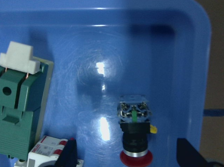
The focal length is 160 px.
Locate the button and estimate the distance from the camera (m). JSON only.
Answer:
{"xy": [127, 157], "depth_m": 0.164}

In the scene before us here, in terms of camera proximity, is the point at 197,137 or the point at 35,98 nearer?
the point at 35,98

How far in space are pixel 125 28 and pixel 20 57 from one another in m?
0.10

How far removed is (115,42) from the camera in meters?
0.16

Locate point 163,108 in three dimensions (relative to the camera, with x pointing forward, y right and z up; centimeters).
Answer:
(17.5, 5.5, -2.8)

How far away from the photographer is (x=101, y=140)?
19.0 cm

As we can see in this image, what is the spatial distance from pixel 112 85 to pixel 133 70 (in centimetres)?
2.8

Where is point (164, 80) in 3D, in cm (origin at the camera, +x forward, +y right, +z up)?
(16.7, 5.4, 0.3)

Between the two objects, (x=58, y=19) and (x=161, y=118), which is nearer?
(x=58, y=19)

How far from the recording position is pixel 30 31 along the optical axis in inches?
6.27

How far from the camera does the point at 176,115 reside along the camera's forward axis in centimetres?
17.6

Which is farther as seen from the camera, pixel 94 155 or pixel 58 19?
pixel 94 155

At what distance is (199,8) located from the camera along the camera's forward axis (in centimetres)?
14.1

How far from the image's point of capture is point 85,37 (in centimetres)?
16.0

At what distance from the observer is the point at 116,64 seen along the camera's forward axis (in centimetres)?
16.5

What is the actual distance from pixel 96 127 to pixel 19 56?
105 millimetres

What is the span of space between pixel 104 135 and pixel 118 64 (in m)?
0.08

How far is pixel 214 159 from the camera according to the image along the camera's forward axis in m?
0.19
